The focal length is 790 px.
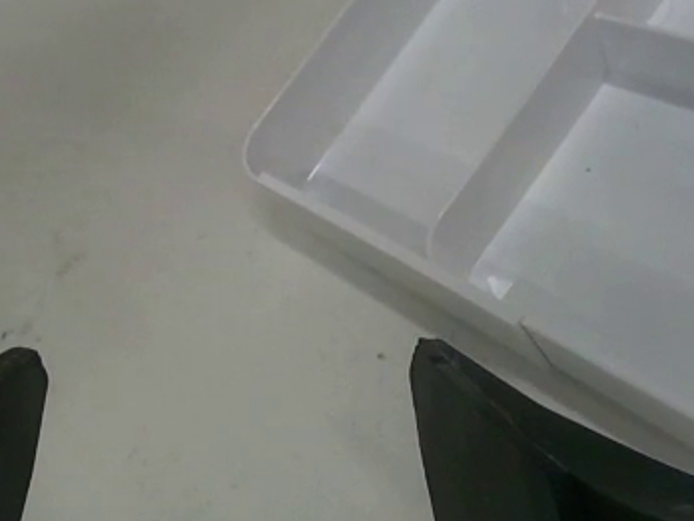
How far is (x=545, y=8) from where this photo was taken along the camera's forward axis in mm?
320

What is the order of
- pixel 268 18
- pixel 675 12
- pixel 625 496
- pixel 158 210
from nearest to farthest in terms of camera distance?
pixel 625 496
pixel 675 12
pixel 158 210
pixel 268 18

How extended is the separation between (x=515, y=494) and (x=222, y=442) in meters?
0.220

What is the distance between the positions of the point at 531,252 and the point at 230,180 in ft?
0.482

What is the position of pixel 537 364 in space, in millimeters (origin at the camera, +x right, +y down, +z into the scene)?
(60, 33, 258)

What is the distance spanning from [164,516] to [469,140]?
0.186m

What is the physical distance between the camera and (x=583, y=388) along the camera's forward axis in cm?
25.2

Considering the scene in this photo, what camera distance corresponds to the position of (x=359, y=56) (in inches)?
12.82

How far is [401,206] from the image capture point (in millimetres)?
309

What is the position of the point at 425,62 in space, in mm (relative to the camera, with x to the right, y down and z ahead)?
(32, -83, 335)

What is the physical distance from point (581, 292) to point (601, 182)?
4.0cm

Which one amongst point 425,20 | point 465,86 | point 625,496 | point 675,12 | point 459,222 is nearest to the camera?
point 625,496

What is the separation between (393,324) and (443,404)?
16.2cm

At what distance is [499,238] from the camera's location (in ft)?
0.927

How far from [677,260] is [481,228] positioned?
60 mm

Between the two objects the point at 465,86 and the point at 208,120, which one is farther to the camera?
the point at 208,120

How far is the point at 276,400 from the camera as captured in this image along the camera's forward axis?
0.297m

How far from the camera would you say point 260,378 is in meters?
0.305

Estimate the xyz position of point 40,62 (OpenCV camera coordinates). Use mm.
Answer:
(-195, -126, 481)

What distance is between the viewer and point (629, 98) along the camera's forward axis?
0.939ft

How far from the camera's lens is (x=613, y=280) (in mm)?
261

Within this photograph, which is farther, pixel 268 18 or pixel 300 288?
pixel 268 18

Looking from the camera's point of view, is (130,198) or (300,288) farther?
(130,198)
